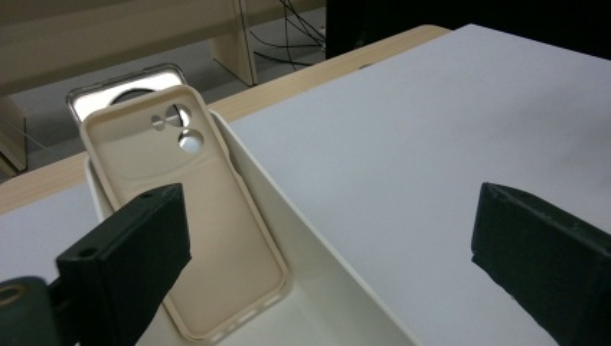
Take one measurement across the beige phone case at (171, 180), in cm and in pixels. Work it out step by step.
Actual size ~ 17.2 cm
Endpoints: (130, 99), (242, 322)
Size in the image = sqrt((242 - 130)**2 + (322 - 99)**2) = 250 px
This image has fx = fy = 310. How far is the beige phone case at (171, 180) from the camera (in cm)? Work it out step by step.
Distance = focal length * actual size / size in the image = 310 * 17.2 / 250 = 21.3 cm
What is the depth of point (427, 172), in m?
0.32
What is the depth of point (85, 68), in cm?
134.5
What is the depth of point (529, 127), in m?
0.37
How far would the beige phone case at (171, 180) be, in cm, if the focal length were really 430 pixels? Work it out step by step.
Distance = focal length * actual size / size in the image = 430 * 17.2 / 250 = 29.6 cm
